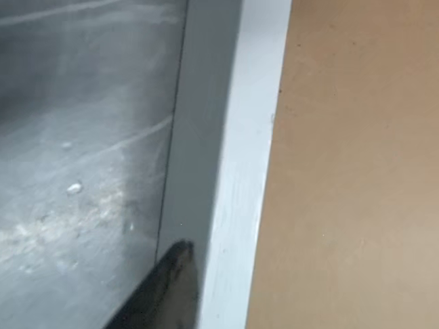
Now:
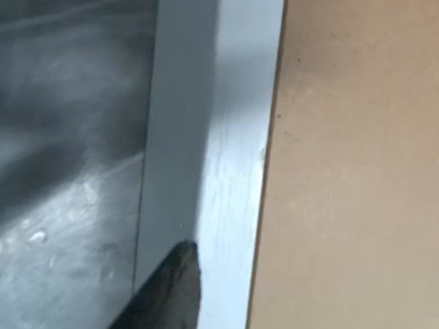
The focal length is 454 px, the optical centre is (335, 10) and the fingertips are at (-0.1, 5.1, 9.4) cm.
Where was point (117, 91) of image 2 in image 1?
[143, 68]
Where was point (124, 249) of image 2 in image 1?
[143, 207]
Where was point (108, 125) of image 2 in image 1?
[135, 97]
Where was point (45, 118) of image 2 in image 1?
[86, 87]
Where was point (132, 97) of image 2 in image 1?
[155, 75]
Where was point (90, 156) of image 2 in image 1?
[120, 122]
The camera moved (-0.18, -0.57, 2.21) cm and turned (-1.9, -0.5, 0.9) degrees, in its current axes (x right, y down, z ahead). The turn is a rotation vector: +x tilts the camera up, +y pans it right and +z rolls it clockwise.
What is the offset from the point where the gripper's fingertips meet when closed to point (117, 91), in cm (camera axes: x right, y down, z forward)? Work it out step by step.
In image 1: (143, 68)
Lens distortion: small
Without the rotation = (143, 68) rotated by (1.9, 0.5, -0.9) degrees = (149, 56)
Parallax in y = 56 − 91 = -35 px
Pixels from centre = 56 − 10 = 46 px
Depth = (focal length × move down − pixels from centre × move ahead) / parallax = (454 × (-0.57) − 46 × 2.21) / (-35) = (-258.78 − 101.66) / (-35) = -360.44 / (-35) = 10.3 cm
Right of the camera = (x − centre x) × depth / focal length = (117 − 335) × 10.3 / 454 = -4.9 cm
Down from the camera = (y − centre y) × depth / focal length = (91 − 10) × 10.3 / 454 = 1.8 cm
Offset = (right, down, depth) − fingertips = (-4.9, 1.8, 10.3) − (-0.1, 5.1, 9.4) = (-4.8, -3.3, 0.9) cm
Between the fingers? no
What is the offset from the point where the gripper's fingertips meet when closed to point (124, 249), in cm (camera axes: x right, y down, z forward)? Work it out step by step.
In image 1: (143, 207)
Lens distortion: small
Without the rotation = (143, 207) rotated by (1.9, 0.5, -0.9) degrees = (153, 192)
Parallax in y = 192 − 249 = -57 px
Pixels from centre = 192 − 10 = 182 px
Depth = (focal length × move down − pixels from centre × move ahead) / parallax = (454 × (-0.57) − 182 × 2.21) / (-57) = (-258.78 − 402.22) / (-57) = -661 / (-57) = 11.6 cm
Right of the camera ≈ -5.4 cm
Down from the camera ≈ 5.7 cm
Offset = (right, down, depth) − fingertips = (-5.4, 5.7, 11.6) − (-0.1, 5.1, 9.4) = (-5.3, 0.6, 2.2) cm
Between the fingers? no
